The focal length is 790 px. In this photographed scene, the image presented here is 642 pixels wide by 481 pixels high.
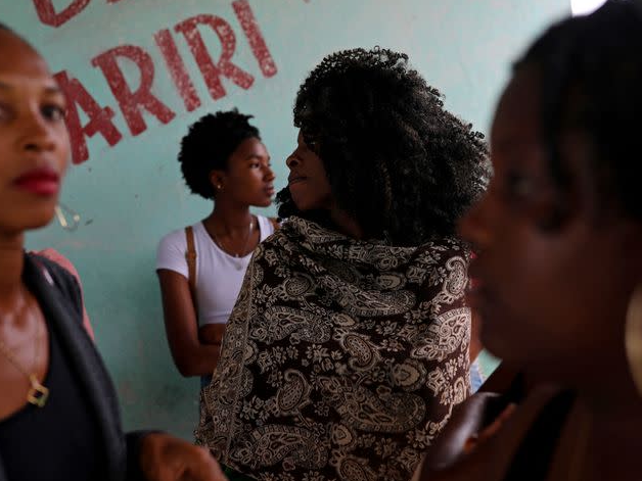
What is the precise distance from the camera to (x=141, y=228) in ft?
9.54

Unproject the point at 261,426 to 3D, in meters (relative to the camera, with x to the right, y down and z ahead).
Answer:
(-0.13, 0.40, 1.71)

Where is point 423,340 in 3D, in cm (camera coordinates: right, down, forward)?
(21, 21, 166)

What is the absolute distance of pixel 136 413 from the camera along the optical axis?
295 cm

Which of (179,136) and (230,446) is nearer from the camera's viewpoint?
(230,446)

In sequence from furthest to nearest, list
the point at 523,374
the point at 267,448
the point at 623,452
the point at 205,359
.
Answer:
the point at 205,359
the point at 267,448
the point at 523,374
the point at 623,452

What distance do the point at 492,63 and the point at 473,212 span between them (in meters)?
3.09

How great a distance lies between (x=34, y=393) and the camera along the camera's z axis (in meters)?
0.88

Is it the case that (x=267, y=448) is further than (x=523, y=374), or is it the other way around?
(x=267, y=448)

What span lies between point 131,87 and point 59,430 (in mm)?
2126

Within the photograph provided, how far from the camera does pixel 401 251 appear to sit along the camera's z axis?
1782 millimetres

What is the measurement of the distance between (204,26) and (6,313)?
7.37ft

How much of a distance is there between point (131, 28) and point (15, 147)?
2.16 metres

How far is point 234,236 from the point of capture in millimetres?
2877

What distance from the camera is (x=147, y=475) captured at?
0.99 m

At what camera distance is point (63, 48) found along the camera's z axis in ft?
8.92

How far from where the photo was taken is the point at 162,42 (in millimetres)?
2885

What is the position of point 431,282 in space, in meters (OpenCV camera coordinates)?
(0.24, 0.09, 1.71)

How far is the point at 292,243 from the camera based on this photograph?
1.84 metres

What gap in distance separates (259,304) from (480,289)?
1067 mm

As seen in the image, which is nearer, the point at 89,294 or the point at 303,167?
the point at 303,167

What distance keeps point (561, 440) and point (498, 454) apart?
0.24ft

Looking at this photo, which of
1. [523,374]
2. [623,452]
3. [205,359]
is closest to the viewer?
[623,452]
